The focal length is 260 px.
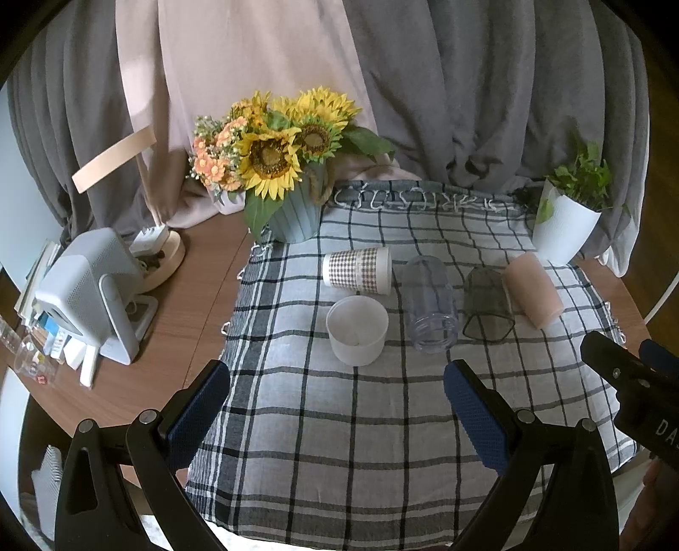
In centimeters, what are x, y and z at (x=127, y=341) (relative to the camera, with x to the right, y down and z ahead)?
(-31.5, 8.2, 29.4)

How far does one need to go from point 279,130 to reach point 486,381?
0.403 m

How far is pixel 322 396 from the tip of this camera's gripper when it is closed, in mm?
180

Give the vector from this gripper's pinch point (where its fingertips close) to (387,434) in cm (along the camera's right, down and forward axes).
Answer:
(5.6, 12.5, 11.8)

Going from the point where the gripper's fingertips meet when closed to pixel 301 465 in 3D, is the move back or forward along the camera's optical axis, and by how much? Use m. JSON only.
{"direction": "forward", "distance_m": 0.099}

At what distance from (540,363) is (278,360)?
0.368 meters

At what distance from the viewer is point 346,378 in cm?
29.8

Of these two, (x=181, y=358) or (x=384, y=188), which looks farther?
(x=384, y=188)

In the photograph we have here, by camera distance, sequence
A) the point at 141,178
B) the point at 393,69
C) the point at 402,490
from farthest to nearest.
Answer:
the point at 141,178, the point at 393,69, the point at 402,490

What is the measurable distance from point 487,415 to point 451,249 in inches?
16.63

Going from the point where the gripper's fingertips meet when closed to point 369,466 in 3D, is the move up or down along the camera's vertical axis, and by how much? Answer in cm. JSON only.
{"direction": "down", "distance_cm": 15.3}

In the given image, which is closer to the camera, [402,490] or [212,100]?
[402,490]

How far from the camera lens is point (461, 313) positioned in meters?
0.348

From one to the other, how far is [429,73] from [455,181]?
257 millimetres

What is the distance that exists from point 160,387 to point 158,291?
0.694 feet

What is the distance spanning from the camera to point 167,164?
48.9cm

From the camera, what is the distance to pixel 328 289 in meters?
0.395

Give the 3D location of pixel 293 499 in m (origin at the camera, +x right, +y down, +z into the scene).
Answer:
(-0.045, 0.220, 0.202)

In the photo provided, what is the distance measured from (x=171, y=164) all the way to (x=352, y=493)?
28.55 inches

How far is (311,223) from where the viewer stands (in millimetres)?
464

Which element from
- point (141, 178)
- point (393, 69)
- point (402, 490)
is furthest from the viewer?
point (141, 178)

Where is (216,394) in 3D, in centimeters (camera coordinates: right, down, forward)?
(-4.8, 4.2, 9.0)

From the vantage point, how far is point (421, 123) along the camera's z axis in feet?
1.339

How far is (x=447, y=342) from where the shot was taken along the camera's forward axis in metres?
0.290

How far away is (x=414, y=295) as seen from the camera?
1.022ft

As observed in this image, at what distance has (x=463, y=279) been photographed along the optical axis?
0.392 meters

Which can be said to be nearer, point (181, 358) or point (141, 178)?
point (181, 358)
